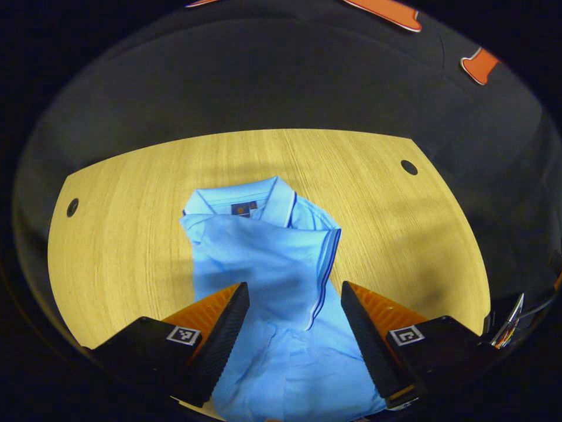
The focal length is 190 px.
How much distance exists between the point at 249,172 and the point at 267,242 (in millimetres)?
165

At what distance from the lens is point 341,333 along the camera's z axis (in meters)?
0.187

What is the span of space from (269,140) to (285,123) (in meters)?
0.078

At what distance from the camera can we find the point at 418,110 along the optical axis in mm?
366

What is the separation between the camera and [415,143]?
513 mm

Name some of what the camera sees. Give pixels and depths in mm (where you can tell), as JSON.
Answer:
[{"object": "dark-trimmed cuff", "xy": [325, 264], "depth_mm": 238}, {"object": "light blue polo shirt", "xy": [266, 258], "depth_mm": 240}, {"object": "wooden table", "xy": [132, 223]}]

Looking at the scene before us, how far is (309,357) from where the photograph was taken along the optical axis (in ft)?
0.551

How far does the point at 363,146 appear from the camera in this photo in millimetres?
421

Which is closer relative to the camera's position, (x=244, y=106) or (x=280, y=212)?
(x=280, y=212)

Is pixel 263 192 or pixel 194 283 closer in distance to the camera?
pixel 194 283

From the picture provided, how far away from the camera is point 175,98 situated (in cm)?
27.4

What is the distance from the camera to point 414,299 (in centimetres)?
22.1

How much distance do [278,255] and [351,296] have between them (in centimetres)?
13.6

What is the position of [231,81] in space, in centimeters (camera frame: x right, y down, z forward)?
(-10.5, -29.0, 27.9)

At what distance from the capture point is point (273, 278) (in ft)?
0.742

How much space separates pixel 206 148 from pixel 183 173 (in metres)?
0.087

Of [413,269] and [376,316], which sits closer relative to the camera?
[376,316]

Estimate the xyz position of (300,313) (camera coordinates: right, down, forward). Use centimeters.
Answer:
(2.2, 14.3, 19.9)
